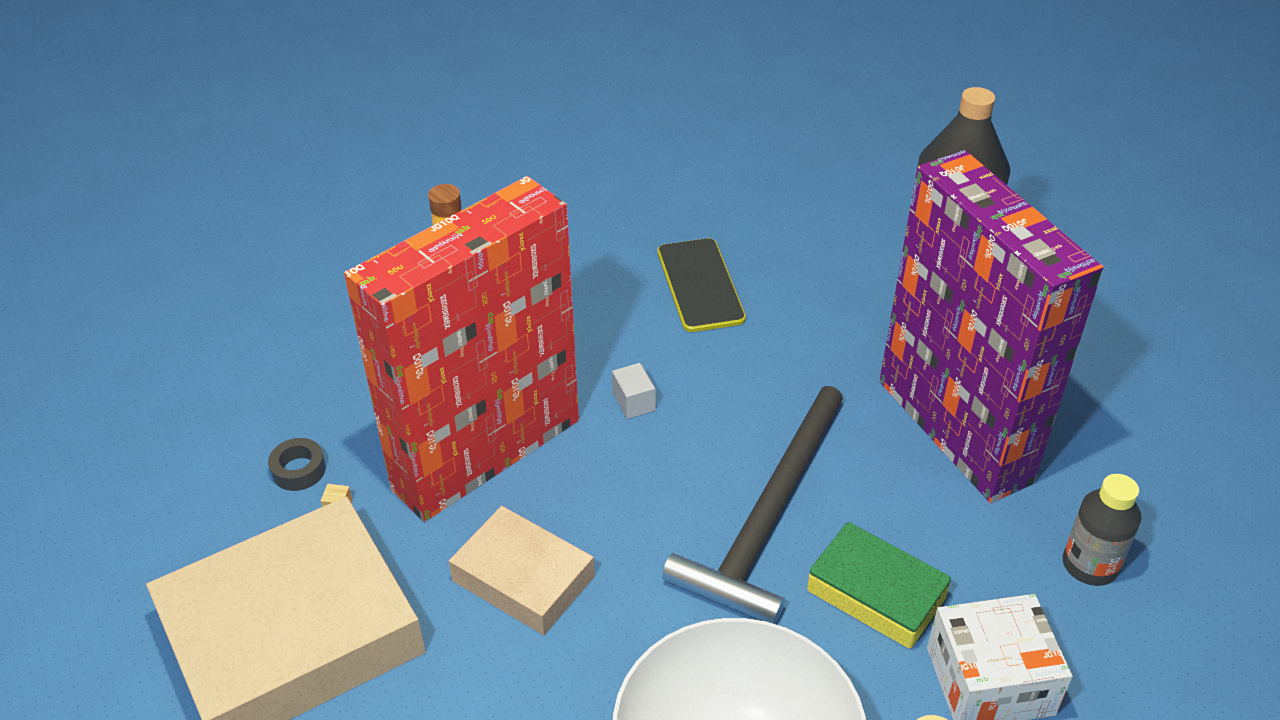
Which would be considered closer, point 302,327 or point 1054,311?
point 1054,311

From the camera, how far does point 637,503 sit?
4.162ft

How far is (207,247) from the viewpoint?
1.55 m

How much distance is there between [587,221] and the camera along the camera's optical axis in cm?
157.9

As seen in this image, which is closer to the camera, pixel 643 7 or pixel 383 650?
pixel 383 650

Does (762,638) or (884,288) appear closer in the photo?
(762,638)

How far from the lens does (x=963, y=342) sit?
1214 millimetres

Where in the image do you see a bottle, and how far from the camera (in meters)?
[1103, 531], 1.146 meters

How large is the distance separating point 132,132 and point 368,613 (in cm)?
90.4

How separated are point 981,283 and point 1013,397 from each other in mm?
107

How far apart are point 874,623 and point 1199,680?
11.03 inches

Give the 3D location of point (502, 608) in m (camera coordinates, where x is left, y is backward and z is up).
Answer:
(0.124, -1.177, -0.224)

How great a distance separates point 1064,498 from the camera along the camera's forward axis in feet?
4.17

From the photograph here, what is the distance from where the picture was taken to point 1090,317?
1.45 meters

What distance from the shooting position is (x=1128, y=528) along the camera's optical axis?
1143 millimetres

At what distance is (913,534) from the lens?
1.24 m

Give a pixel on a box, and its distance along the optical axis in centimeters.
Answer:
[287,618], 111.3 centimeters

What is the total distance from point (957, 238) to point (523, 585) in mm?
496

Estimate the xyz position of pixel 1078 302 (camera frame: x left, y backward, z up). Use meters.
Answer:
(-0.371, -1.103, 0.049)
